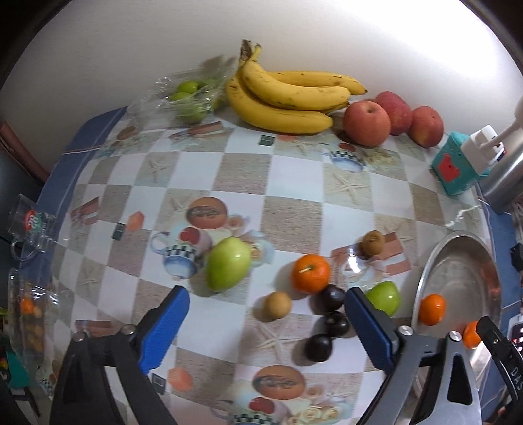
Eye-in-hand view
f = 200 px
How far does the brown fruit at pixel [373, 242] lie from the point of view of this shot? The brown fruit at pixel [373, 242] sits about 7.3 in away.
I'd like the distance from the camera to the green apple at pixel [229, 259]. Its depth is about 6.9 in.
Grasp planning: width of the green apple at pixel [229, 259]? Maybe 1.6 in.
Tell me how wide the orange at pixel [311, 270] is. The orange at pixel [311, 270]: about 1.3 in.
